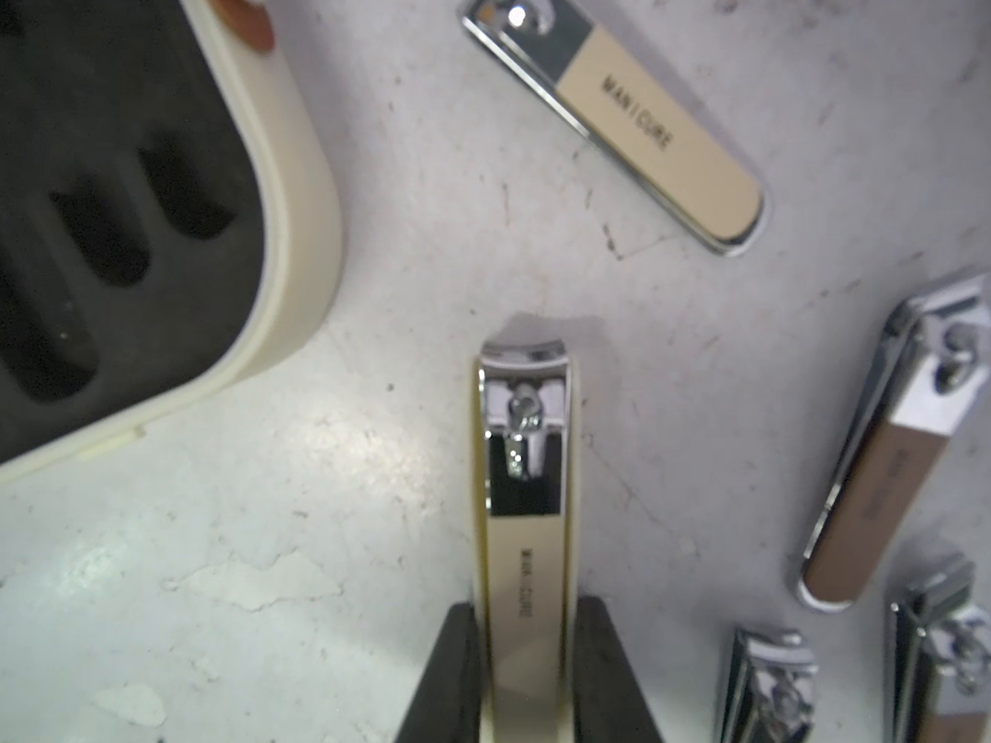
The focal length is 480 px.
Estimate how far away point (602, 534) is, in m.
0.095
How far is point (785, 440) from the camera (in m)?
0.088
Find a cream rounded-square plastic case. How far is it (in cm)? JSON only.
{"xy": [123, 267], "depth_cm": 7.7}
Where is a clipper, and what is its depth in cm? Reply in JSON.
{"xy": [932, 359], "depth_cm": 7.3}
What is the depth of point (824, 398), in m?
0.085
